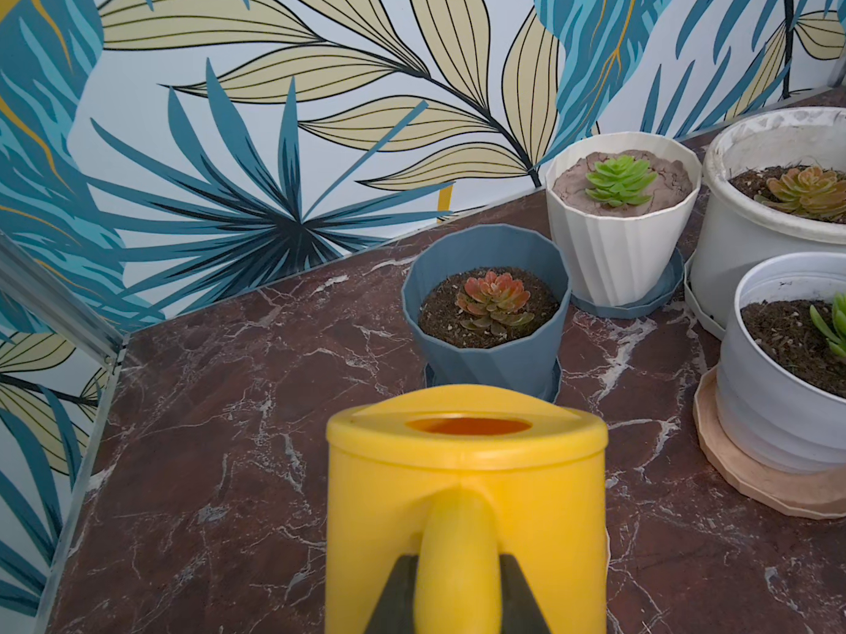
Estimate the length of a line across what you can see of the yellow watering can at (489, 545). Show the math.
True size ≈ 8.1 cm
Edge pixels: (327, 545), (606, 545)
Size in pixels = 606 - 327 = 279 px
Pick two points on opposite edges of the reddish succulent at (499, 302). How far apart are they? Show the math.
True size ≈ 5.9 cm
Edge pixels: (462, 310), (530, 296)
Size in pixels = √((530 - 462)² + (310 - 296)²) = 69 px
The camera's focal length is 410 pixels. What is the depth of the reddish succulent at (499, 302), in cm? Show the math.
Distance = focal length × true size / size in pixels = 410 × 5.9 / 69 = 35.1 cm
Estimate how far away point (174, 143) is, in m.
0.459
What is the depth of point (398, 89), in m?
0.493
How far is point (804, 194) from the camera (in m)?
0.341
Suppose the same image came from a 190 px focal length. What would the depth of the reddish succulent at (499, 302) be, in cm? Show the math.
Distance = focal length × true size / size in pixels = 190 × 5.9 / 69 = 16.2 cm
